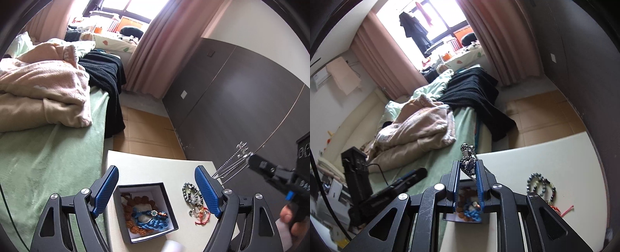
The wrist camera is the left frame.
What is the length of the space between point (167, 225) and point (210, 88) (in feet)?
3.65

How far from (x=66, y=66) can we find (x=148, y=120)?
1035 millimetres

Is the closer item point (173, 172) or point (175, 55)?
point (173, 172)

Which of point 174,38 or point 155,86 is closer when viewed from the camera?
point 174,38

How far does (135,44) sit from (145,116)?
3.067 ft

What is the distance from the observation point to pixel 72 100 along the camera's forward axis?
0.915ft

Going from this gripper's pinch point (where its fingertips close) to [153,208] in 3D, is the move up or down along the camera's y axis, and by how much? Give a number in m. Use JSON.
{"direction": "down", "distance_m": 0.127}

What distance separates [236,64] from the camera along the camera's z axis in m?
0.71

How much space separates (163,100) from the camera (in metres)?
1.75

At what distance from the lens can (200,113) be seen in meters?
1.06

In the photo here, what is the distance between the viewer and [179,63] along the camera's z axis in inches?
50.95

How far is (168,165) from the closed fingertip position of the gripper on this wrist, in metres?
0.25

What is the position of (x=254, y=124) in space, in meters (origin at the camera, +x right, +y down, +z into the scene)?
(0.643, -0.069, 0.578)

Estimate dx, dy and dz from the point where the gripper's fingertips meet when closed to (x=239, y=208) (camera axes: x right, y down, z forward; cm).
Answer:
(5.8, 1.6, -7.6)

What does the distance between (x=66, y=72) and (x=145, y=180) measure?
41.8 cm

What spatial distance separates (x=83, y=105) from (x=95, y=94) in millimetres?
140

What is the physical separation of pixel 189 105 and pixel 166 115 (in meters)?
0.39

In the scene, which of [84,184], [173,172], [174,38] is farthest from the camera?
[174,38]

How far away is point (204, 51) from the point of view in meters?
1.06

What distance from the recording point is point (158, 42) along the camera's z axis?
3.561ft

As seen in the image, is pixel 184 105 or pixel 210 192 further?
pixel 184 105

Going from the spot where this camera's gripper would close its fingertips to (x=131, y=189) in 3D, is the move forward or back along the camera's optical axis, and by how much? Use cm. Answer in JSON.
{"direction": "forward", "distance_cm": 9.4}

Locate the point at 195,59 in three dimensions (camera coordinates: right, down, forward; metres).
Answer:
(0.487, -0.924, 1.188)

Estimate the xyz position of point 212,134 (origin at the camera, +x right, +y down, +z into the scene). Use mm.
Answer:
(461, -6, 898)

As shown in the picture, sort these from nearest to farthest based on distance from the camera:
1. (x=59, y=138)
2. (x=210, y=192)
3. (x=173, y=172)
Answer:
1. (x=210, y=192)
2. (x=59, y=138)
3. (x=173, y=172)

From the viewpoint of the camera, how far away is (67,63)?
11.89 inches

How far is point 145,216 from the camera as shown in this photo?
203 millimetres
